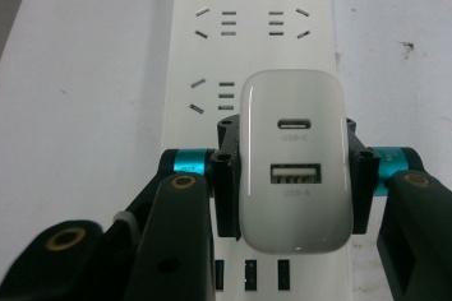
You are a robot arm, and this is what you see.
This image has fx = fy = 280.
If the true camera distance of the power strip near 238,37 were mistakenly recorded as the distance of the white charger near 294,186, would the recorded value for the white charger near 294,186 be too low or too high?
A. too low B. too high
B.
Under the rule 'ignore the power strip near 238,37 unless it is the farther of it and the white charger near 294,186 from the lens', is the power strip near 238,37 ignored?
A. no B. yes
A.
If the white charger near 294,186 were pushed a little toward the right edge of the frame, would it get farther from the centre?
A. no B. yes
B.
In standard image coordinates, where y grows downward, which of the power strip near 238,37 or the white charger near 294,186 has the larger y value?
A. the power strip B. the white charger
B.
